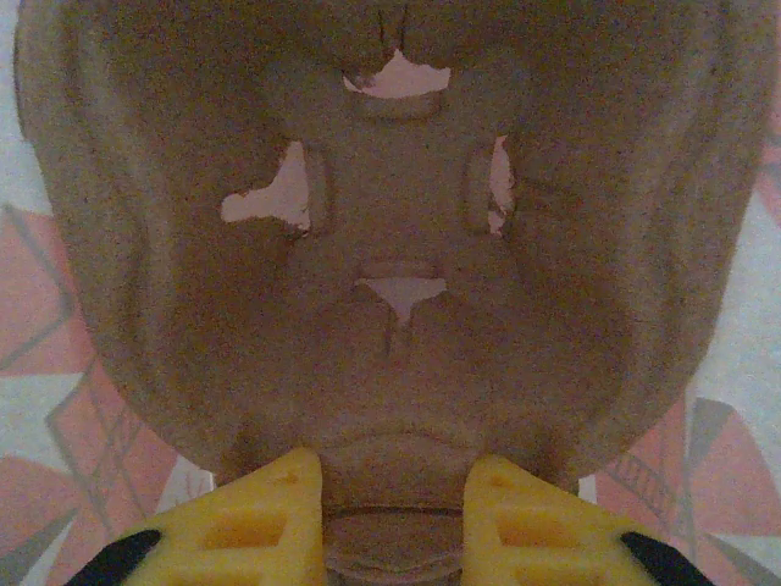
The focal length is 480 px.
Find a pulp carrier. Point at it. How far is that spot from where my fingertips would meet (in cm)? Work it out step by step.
Where the fingertips would meet: pixel (393, 482), depth ≈ 9.3 cm
Pulp carrier: pixel (391, 244), depth ≈ 11.5 cm
Ahead = object depth - fingertip depth = 11.5 - 9.3 = 2.2 cm
Right of the fingertips ≈ 0.0 cm
Down from the fingertips ≈ -4.9 cm
Straight-line distance = √(ahead² + right² + down²) = √(2.2² + 0.0² + (-4.9)²) = 5.4 cm
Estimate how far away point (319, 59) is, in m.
0.099
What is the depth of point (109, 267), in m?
0.076
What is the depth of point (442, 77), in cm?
10.2
